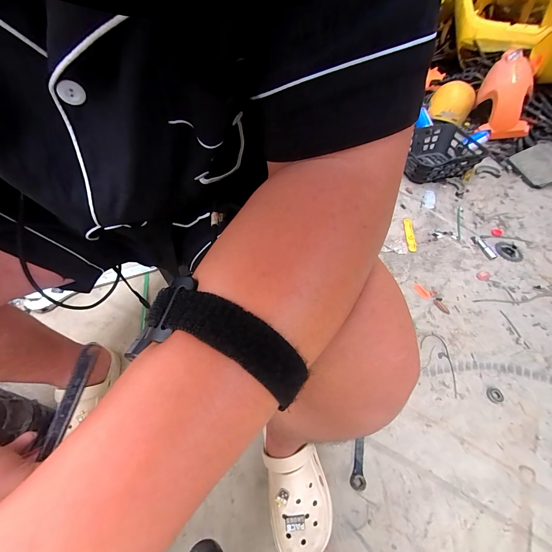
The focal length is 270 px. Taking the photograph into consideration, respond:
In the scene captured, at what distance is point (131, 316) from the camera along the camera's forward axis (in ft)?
2.468

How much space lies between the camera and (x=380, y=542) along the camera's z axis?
0.511 metres

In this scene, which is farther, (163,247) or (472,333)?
(472,333)

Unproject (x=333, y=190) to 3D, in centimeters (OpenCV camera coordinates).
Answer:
(3.0, -4.5, 14.2)

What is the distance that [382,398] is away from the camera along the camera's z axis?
183 millimetres

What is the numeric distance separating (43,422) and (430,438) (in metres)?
0.819

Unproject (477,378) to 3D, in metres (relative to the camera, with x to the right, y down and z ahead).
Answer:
(0.512, 0.259, 0.688)

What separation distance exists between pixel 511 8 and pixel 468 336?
1814mm

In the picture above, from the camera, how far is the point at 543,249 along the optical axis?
889 millimetres

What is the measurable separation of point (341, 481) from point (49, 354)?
2.011ft

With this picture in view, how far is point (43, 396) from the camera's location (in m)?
0.667

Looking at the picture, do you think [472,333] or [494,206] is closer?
[472,333]

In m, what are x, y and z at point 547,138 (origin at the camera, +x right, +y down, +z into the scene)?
(1.093, -0.554, 1.093)

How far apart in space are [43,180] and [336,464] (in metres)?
0.678

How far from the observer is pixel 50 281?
0.378 m

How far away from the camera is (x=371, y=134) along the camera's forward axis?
0.148 m

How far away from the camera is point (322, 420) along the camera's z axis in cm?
21.1

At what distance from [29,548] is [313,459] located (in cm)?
54.9

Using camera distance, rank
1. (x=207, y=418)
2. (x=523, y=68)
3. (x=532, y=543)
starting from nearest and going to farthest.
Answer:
1. (x=207, y=418)
2. (x=532, y=543)
3. (x=523, y=68)

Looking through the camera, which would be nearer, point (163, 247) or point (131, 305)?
point (163, 247)

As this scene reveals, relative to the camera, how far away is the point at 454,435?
61.2 centimetres

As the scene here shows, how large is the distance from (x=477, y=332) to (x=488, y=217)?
444mm

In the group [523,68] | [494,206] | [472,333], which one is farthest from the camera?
[523,68]
